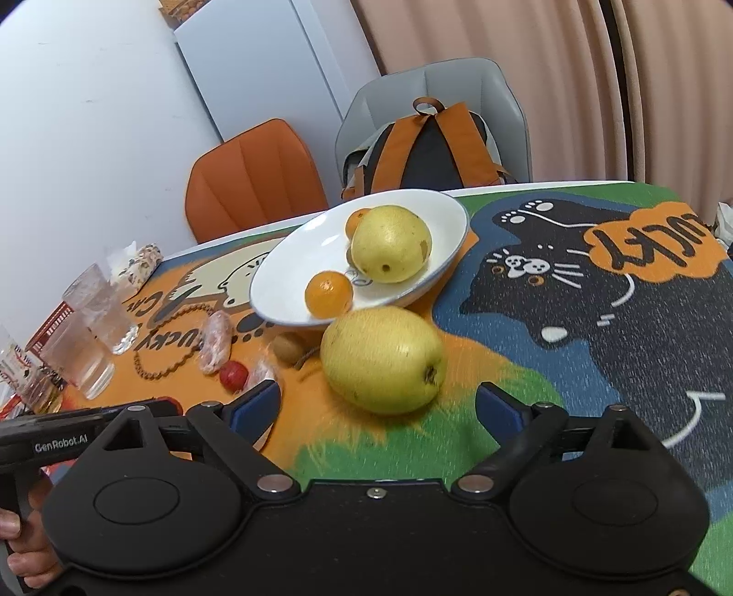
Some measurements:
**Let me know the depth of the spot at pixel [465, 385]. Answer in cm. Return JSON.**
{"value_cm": 20.3}

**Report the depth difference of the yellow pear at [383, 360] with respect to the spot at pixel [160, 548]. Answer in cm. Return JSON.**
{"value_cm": 13.6}

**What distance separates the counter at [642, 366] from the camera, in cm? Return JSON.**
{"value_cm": 15.9}

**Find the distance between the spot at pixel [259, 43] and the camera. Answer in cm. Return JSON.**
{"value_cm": 83.5}

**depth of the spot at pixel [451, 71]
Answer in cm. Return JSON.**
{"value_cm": 65.7}

